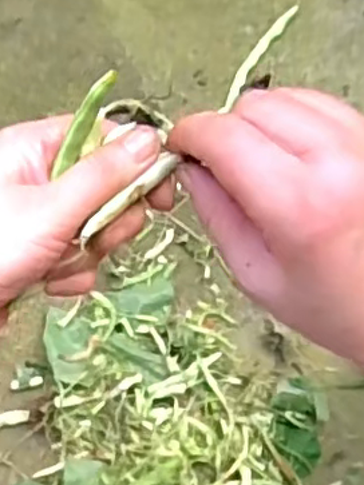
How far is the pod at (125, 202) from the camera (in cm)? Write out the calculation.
Opposite edges: (76, 243), (177, 154)
Actual span ≈ 5.5 cm
Span in the image = √((177 − 76)² + (243 − 154)²) = 135 px
Focal length ≈ 770 px
Distance = focal length × actual span / span in the image = 770 × 5.5 / 135 = 31.4 cm
